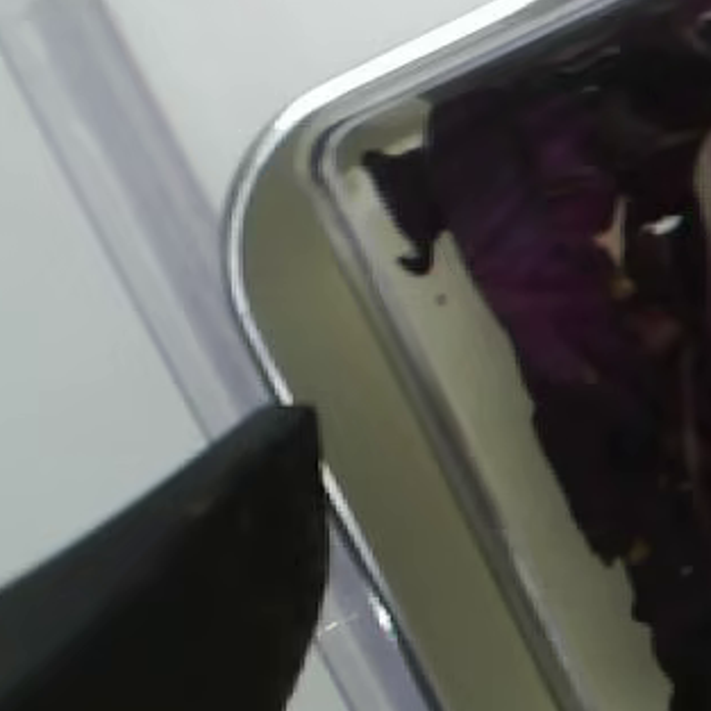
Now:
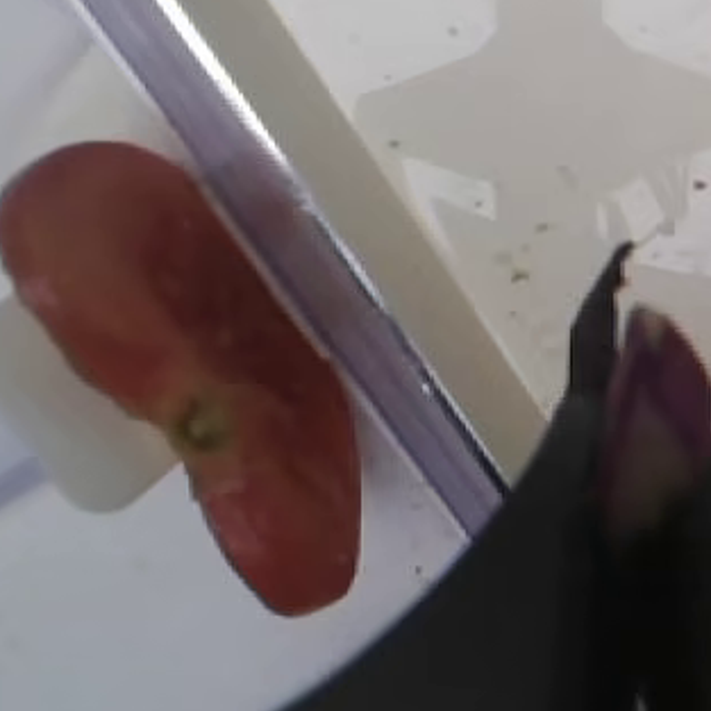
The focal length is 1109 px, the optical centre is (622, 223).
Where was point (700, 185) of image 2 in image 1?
out of view
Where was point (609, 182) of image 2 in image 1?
out of view
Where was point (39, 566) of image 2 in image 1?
out of view
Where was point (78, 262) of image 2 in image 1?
out of view
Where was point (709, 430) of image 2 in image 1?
on the gripper
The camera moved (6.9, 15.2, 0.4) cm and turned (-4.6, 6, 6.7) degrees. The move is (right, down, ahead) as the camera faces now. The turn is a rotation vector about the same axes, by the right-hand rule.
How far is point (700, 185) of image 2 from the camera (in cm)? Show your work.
Match in image 1: out of view, so can't triangulate
Estimated depth: about 23.5 cm
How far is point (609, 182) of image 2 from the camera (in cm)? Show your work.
Match in image 1: out of view, so can't triangulate
Estimated depth: about 23.4 cm
